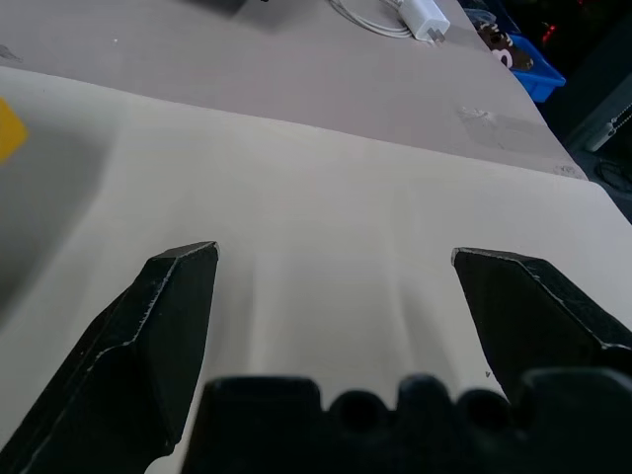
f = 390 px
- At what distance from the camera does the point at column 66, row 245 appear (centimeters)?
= 13.7
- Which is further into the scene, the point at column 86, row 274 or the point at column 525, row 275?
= point at column 86, row 274
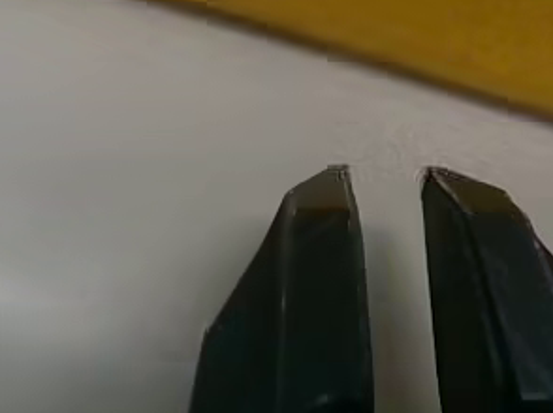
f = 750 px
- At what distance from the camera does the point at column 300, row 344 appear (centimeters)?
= 6.6
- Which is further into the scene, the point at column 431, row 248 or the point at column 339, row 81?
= point at column 339, row 81
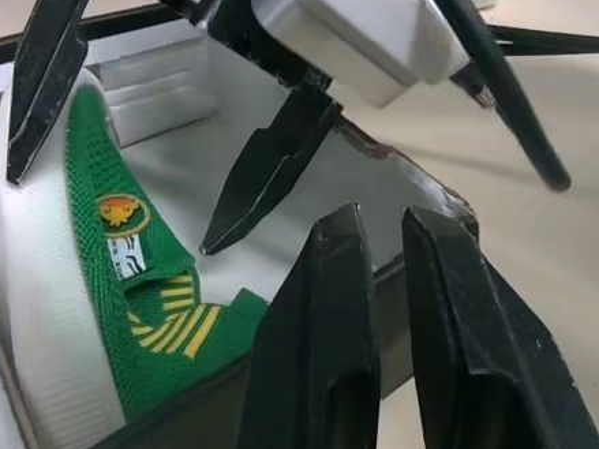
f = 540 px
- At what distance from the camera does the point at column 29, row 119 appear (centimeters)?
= 15.8
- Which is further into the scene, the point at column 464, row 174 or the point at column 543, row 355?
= point at column 464, row 174
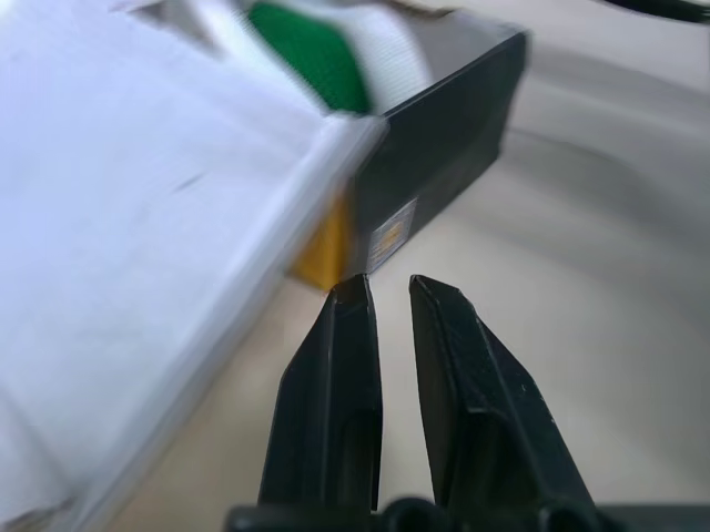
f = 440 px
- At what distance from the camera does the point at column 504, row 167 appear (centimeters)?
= 22.2
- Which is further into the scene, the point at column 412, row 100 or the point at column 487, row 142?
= point at column 487, row 142
